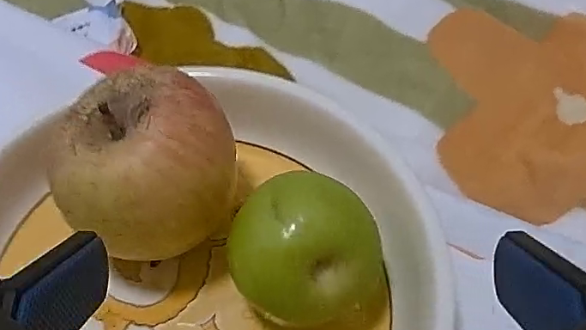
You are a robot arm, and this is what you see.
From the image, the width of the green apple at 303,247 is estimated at 5 centimetres.
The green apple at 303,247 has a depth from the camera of 20 centimetres.
